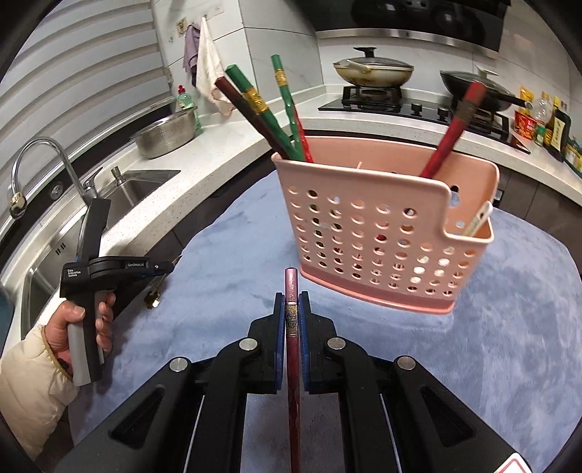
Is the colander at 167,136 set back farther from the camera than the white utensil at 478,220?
yes
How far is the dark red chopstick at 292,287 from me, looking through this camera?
roughly 0.121 m
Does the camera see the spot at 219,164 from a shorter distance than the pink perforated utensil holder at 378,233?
no
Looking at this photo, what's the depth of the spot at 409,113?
roughly 0.566 m
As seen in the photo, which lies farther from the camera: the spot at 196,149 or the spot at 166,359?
the spot at 196,149
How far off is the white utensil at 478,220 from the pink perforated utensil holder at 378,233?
roughly 0.094 m
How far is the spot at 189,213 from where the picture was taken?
roughly 0.400 m
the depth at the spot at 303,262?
roughly 0.252 m
